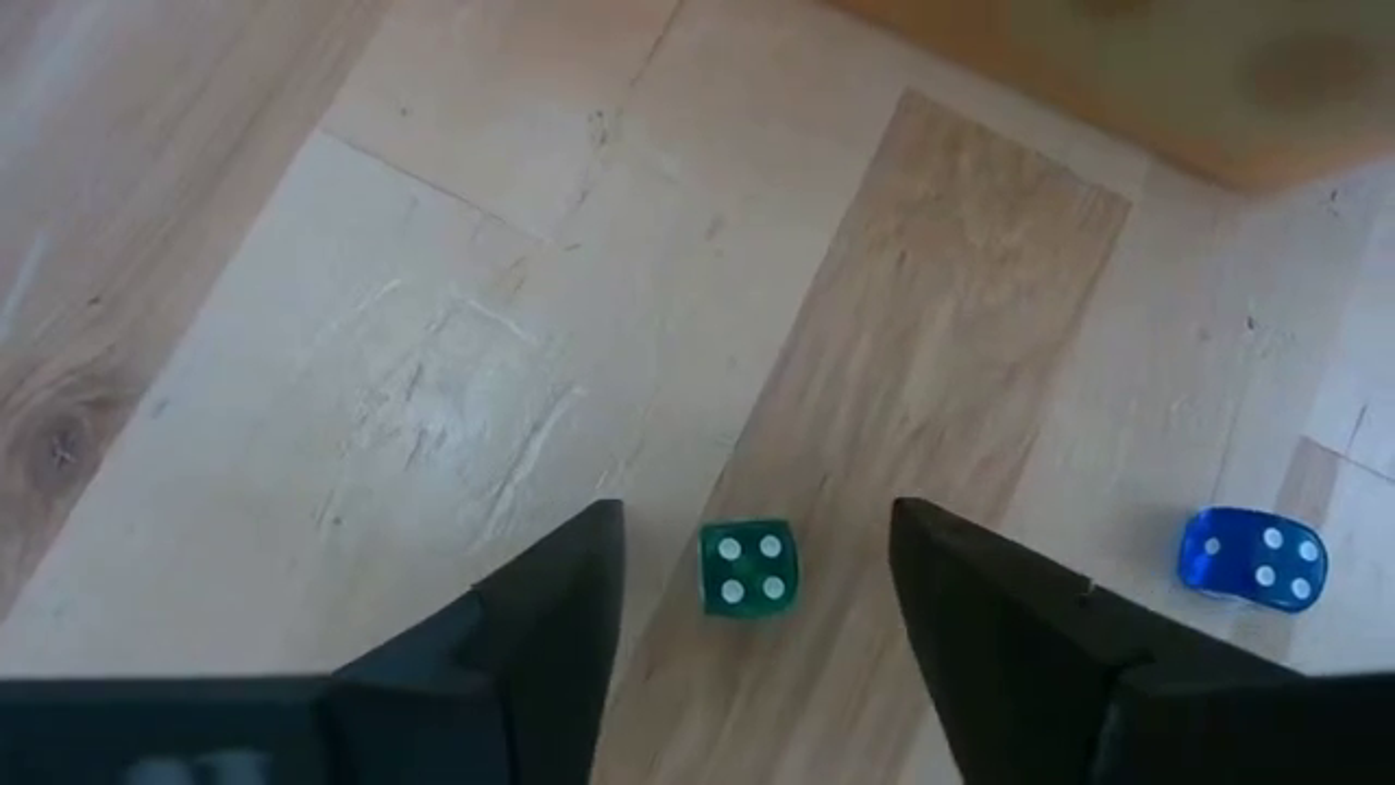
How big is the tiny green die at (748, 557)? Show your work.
Real size ≈ 1.4 cm
Opposite edges: (746, 522), (753, 618)
Size in pixels = √((753 − 746)² + (618 − 522)²) = 96 px
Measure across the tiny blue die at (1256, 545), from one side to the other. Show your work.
Real size ≈ 1.4 cm
Opposite edges: (1244, 598), (1265, 511)
Size in pixels = √((1265 − 1244)² + (598 − 511)²) = 89 px
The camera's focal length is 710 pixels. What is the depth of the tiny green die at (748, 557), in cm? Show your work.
Distance from the camera = focal length × real size / size in pixels = 710 × 1.4 / 96 = 10.4 cm
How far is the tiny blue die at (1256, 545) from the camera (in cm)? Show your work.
Distance from the camera = focal length × real size / size in pixels = 710 × 1.4 / 89 = 11.2 cm
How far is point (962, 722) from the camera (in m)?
0.085
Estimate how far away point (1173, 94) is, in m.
0.114
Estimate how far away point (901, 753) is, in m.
0.112
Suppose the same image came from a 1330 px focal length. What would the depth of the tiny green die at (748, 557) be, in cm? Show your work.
Distance from the camera = focal length × real size / size in pixels = 1330 × 1.4 / 96 = 19.4 cm
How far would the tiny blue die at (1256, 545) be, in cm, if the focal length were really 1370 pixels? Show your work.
Distance from the camera = focal length × real size / size in pixels = 1370 × 1.4 / 89 = 21.6 cm
